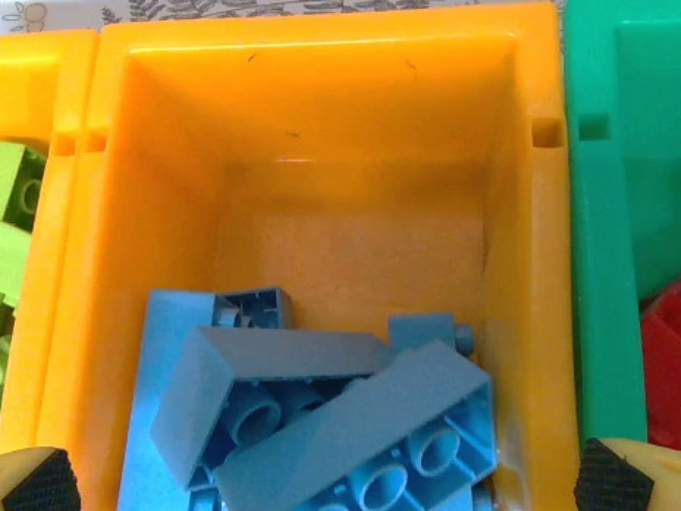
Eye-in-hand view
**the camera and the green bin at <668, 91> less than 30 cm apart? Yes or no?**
Yes

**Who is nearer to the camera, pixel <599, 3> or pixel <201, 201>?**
Pixel <599, 3>, by the look of it.

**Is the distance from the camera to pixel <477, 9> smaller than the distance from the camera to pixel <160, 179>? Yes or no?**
Yes

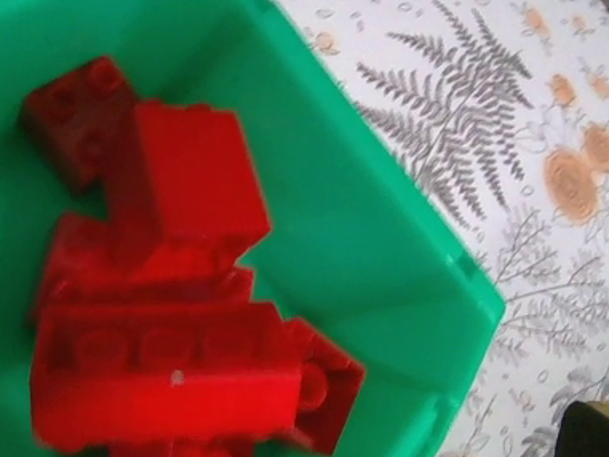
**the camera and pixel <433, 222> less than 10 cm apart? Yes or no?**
No

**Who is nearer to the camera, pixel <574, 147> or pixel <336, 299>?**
Pixel <336, 299>, by the look of it.

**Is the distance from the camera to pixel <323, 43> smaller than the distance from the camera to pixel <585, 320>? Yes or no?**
Yes

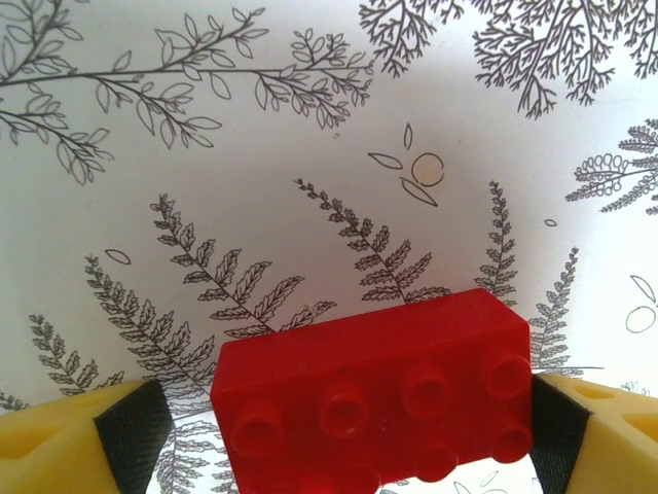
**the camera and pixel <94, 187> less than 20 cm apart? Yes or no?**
Yes

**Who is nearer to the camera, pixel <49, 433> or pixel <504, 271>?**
Pixel <49, 433>, by the look of it.

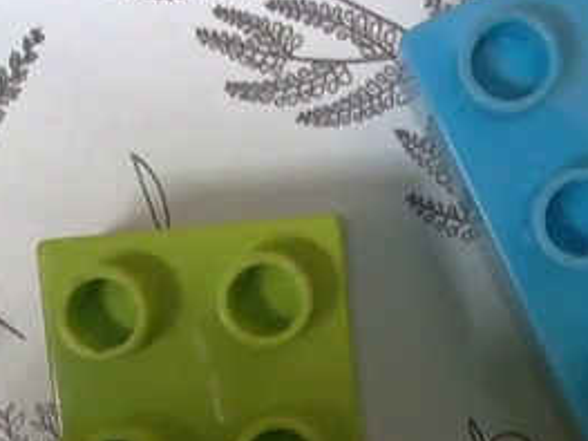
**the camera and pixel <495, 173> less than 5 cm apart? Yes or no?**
No

